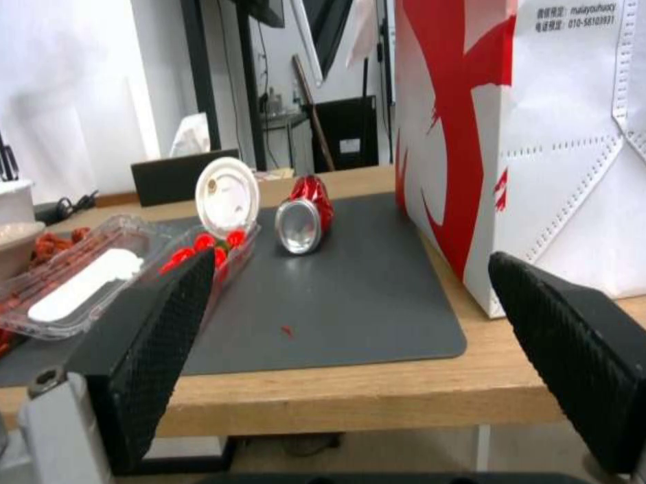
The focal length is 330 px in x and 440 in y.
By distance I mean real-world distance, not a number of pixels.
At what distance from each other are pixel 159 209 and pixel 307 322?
1.968 feet

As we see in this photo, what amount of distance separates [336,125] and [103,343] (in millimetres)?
2770

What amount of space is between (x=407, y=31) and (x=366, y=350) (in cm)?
25.3

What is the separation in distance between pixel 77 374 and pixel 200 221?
580 mm

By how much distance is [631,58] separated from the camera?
22.0cm

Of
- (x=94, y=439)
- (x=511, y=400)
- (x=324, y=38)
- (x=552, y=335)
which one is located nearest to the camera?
(x=94, y=439)

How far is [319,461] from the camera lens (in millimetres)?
1122

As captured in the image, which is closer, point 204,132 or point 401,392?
point 401,392

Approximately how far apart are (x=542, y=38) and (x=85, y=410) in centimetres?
27.1

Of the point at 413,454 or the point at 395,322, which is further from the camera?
the point at 413,454

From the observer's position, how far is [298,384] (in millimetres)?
233

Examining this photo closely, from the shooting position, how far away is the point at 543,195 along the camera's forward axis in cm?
23.7

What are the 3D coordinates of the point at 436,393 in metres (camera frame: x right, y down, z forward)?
(0.071, 0.072, 0.208)

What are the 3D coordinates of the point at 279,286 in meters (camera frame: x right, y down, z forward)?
(-0.046, 0.035, 0.356)

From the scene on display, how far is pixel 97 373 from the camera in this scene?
6.8 cm

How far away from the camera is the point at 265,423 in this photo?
0.230 m

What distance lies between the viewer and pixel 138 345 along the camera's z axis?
0.077 m

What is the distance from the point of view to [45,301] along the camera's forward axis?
1.060 ft

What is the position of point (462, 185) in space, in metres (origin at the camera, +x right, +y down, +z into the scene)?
(0.116, -0.035, 0.277)

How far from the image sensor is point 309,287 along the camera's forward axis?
0.345m

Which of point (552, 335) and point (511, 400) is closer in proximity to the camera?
point (552, 335)

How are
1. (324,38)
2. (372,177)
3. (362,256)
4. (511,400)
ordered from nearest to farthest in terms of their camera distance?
(511,400) < (362,256) < (372,177) < (324,38)

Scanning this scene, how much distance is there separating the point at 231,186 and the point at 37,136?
754mm
